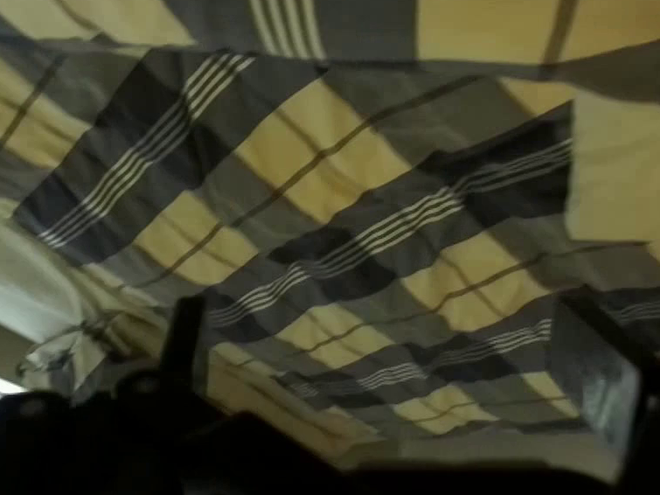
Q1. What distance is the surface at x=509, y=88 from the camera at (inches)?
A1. 23.7 inches from the camera.

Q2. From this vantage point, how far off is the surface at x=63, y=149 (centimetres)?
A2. It's 82.1 centimetres away.

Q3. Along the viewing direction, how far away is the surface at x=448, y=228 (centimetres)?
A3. 79.7 centimetres or so.

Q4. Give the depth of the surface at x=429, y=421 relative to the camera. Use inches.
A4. I'd say 50.3 inches.

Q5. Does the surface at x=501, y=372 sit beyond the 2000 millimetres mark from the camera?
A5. No.

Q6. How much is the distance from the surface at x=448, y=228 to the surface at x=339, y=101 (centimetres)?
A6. ~22.8 centimetres

